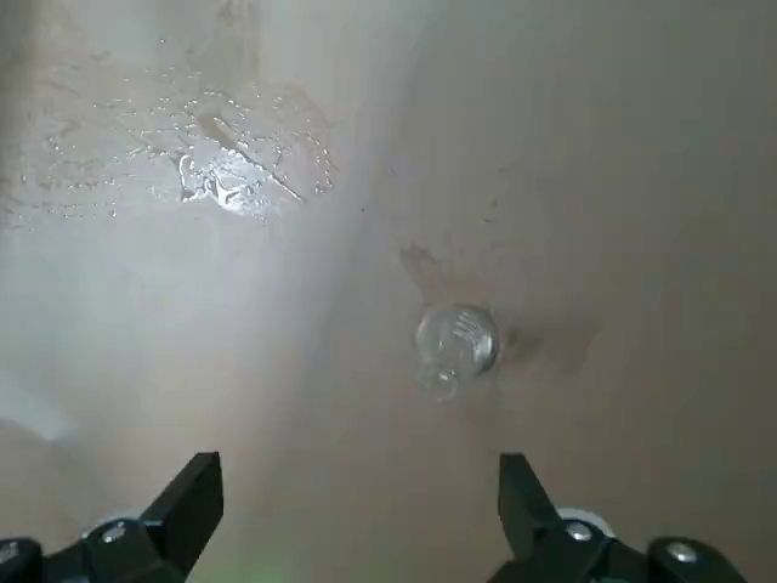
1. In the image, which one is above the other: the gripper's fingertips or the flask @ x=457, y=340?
the flask @ x=457, y=340
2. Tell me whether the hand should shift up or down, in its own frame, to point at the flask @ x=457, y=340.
down
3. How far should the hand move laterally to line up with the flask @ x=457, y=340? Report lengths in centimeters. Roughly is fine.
right by 8 centimeters
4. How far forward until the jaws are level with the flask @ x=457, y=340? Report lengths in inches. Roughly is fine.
15 inches
